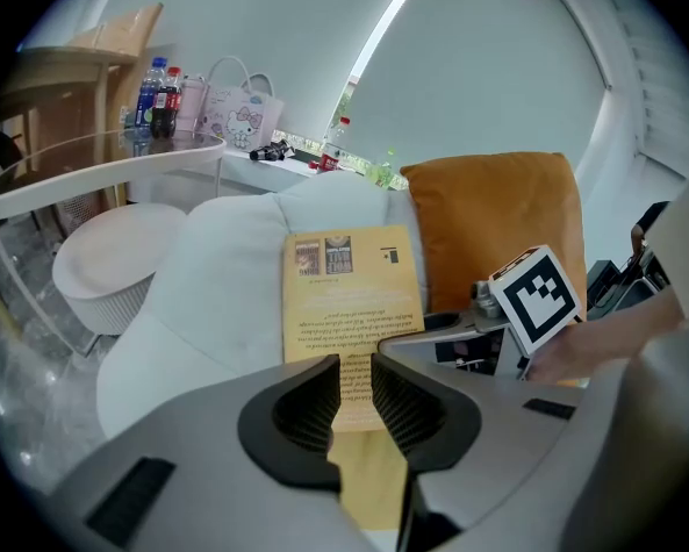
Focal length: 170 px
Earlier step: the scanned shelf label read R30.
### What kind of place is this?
An indoor seating area

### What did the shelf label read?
The shelf label read R30.

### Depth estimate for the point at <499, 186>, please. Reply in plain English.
22 cm, roughly.

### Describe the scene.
A gripper with black fingers points at a yellow book lying on a pale padded seat, with an orange-brown cushion beside it. To the left are a glass-topped table with drink bottles and a round white stool, and a pink character bag stands behind. On the right, a hand is near a device carrying a black-and-white marker.

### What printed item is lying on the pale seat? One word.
Book

